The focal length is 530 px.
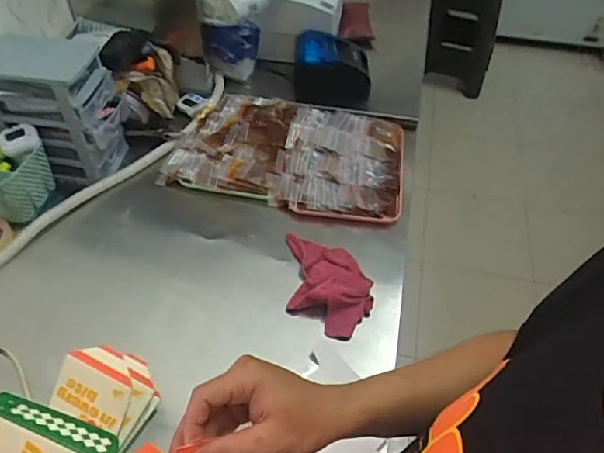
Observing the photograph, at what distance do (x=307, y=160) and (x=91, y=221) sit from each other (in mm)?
445

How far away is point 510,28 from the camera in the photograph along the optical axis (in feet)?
8.301

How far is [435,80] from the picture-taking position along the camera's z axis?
7.593 feet

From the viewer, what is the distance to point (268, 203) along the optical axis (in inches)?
40.10

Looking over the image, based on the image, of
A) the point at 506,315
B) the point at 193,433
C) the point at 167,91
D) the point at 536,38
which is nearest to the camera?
the point at 193,433

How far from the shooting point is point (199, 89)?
50.71 inches

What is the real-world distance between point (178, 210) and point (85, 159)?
21.5 cm

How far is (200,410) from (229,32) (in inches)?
38.05

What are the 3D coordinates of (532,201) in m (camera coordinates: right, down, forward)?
(0.865, -0.095, 1.984)

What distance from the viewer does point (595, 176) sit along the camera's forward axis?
80.04 inches

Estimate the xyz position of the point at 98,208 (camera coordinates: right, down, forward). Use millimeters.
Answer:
(-400, -36, 1041)

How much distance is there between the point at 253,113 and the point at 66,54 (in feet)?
1.289

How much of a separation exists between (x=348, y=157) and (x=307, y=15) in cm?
38.6

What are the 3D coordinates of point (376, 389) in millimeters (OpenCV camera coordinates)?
(61, 133, 433)

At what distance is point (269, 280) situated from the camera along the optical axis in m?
0.941

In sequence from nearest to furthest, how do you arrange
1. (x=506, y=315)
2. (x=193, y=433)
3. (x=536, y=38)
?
(x=193, y=433), (x=506, y=315), (x=536, y=38)

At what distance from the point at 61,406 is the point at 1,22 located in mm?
713

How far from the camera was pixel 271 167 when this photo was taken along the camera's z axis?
3.514ft

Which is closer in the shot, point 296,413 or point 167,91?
point 296,413

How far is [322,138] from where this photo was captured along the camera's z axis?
1111 millimetres

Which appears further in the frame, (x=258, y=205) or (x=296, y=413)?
(x=258, y=205)

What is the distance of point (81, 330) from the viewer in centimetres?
93.3
